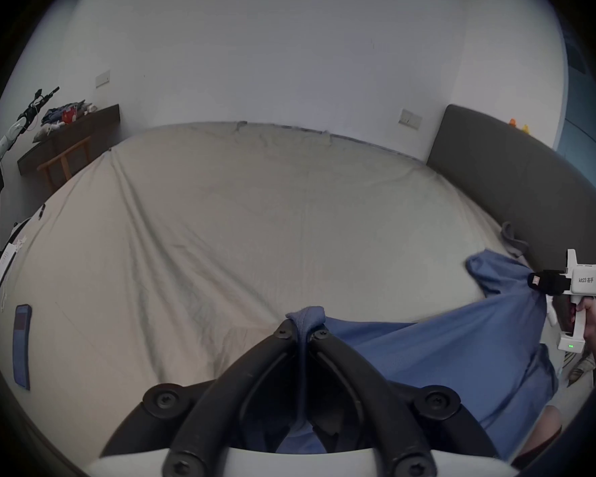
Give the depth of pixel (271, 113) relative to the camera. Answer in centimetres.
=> 96.3
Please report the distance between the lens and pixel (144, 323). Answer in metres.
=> 0.170
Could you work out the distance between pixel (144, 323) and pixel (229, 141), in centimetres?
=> 70.9
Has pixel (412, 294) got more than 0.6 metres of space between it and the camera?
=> no
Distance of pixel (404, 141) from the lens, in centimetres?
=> 108.2
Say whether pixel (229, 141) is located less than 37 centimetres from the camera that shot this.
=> no
